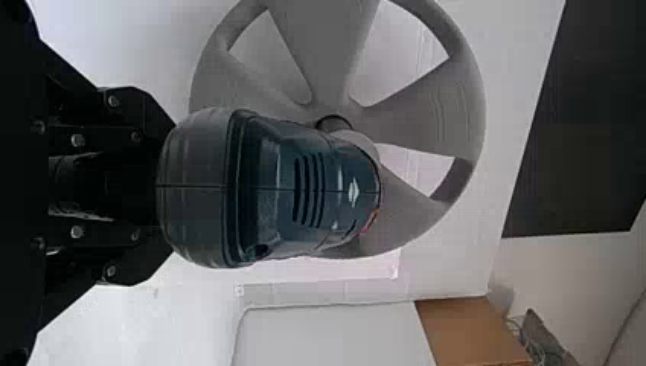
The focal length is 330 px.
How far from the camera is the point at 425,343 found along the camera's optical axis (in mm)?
1155

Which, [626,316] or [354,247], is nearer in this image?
[354,247]

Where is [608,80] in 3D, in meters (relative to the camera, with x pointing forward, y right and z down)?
(1.035, 0.910, -0.334)

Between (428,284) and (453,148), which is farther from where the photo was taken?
(428,284)

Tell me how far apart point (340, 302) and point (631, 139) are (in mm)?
1190

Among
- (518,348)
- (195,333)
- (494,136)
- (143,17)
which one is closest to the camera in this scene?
(143,17)

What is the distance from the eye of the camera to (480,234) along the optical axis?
1.196m

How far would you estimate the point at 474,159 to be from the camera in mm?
320

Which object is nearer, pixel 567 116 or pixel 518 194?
pixel 567 116

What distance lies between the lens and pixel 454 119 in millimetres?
302

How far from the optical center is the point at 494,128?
1025 mm

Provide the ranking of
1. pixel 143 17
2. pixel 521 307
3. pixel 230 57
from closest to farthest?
1. pixel 230 57
2. pixel 143 17
3. pixel 521 307

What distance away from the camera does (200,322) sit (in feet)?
2.556

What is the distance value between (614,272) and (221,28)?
6.143 ft

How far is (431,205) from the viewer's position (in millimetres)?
340

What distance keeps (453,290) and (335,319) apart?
0.482m

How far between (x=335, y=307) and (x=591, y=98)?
3.738ft

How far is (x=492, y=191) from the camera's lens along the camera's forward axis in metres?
1.123

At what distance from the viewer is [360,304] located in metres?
1.291

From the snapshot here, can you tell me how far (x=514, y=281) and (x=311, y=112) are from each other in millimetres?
1476

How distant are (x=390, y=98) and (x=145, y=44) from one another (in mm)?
267

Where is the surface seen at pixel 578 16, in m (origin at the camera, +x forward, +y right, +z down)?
(0.942, 0.739, -0.489)

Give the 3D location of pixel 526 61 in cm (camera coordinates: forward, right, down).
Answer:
(94.4, 59.2, -35.8)
